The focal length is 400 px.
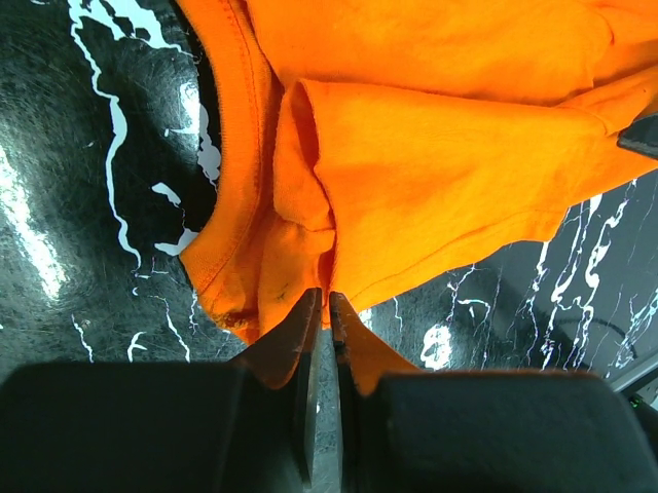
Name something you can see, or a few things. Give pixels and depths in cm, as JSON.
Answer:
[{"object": "collar", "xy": [247, 195], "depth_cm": 14.6}]

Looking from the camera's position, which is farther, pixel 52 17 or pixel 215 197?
pixel 215 197

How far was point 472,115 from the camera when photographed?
0.552 ft

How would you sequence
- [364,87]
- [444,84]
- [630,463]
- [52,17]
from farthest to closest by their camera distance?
[444,84] → [364,87] → [52,17] → [630,463]

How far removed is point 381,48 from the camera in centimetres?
14.8

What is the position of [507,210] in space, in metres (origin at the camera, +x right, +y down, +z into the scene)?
(0.098, -0.022, 0.221)

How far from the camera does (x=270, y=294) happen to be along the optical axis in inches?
6.10

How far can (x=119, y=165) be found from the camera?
135mm

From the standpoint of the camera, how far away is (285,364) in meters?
0.08

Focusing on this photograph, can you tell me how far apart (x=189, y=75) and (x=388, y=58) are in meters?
0.07

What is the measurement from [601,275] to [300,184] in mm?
320

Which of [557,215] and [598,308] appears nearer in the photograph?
[557,215]

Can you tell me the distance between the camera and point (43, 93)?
0.386ft

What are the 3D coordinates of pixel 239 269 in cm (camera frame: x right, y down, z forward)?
(-3.6, 0.8, 15.6)

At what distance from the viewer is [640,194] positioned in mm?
313

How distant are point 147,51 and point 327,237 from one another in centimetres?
8.4

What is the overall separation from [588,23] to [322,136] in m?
0.16

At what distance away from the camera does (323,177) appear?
14.2 cm
